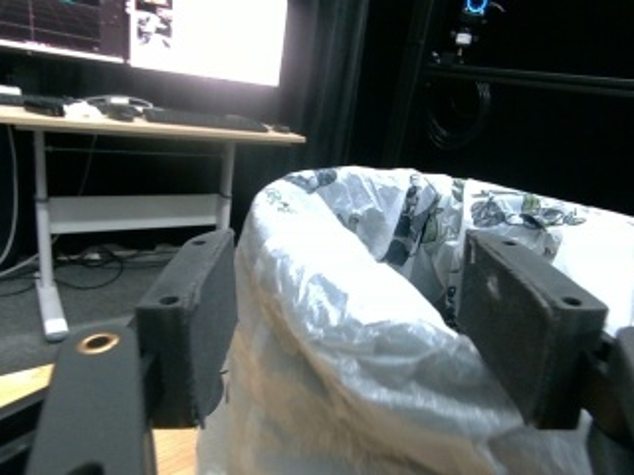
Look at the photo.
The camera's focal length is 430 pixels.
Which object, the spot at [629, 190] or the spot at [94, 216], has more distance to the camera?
spot at [94, 216]
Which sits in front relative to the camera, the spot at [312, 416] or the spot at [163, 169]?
spot at [312, 416]
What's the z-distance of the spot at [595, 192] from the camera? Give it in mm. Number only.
1059
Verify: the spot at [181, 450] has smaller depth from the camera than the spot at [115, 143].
yes
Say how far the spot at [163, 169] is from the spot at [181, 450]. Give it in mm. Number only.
1693
